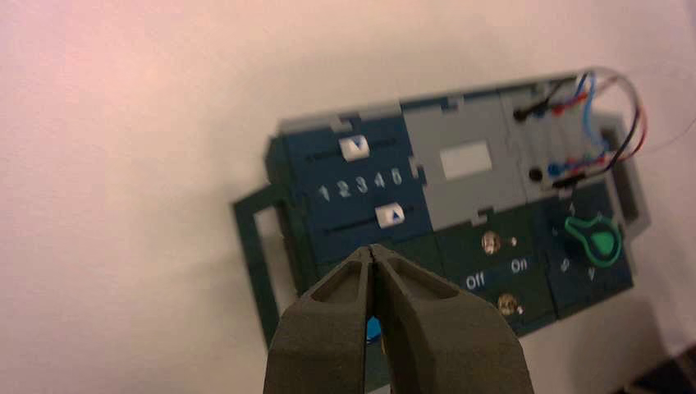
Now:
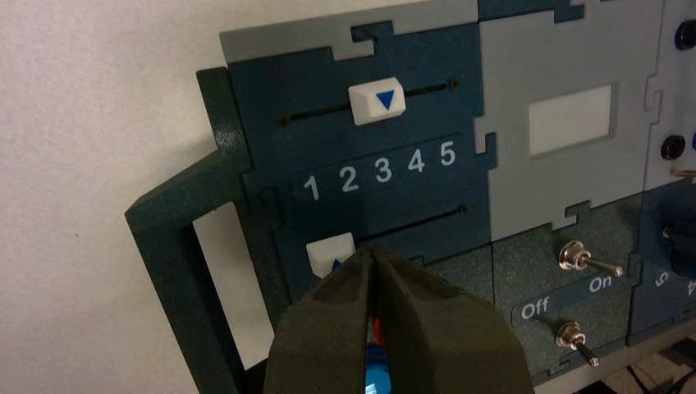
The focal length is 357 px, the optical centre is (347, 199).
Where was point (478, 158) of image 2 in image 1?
[414, 178]
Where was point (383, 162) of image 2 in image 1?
[360, 179]
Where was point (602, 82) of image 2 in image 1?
[478, 139]
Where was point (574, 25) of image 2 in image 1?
[453, 113]
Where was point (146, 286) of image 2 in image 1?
[211, 294]
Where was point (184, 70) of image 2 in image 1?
[246, 155]
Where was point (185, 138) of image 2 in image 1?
[244, 193]
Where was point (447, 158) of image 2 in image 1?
[396, 178]
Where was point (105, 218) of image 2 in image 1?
[191, 244]
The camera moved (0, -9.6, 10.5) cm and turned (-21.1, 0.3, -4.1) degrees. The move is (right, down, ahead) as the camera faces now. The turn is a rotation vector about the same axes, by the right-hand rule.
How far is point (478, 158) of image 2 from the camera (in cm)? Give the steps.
In image 1: (414, 178)
Lens distortion: small
Corrected for the turn = (414, 178) rotated by (21.1, -0.3, 4.1) degrees = (425, 42)
Parallax in y = 42 − 158 = -116 px
Pixels from centre = 42 − 199 = -157 px
Depth = (focal length × move down − pixels from centre × move ahead) / parallax = (357 × (-9.6) − (-157) × 10.5) / (-116) = (-3427.2 − (-1648.5)) / (-116) = -1778.7 / (-116) = 15.3 cm
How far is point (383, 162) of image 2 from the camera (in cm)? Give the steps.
In image 1: (360, 179)
Lens distortion: small
Corrected for the turn = (360, 179) rotated by (21.1, -0.3, 4.1) degrees = (366, 39)
Parallax in y = 39 − 162 = -123 px
Pixels from centre = 39 − 199 = -160 px
Depth = (focal length × move down − pixels from centre × move ahead) / parallax = (357 × (-9.6) − (-160) × 10.5) / (-123) = (-3427.2 − (-1680)) / (-123) = -1747.2 / (-123) = 14.2 cm
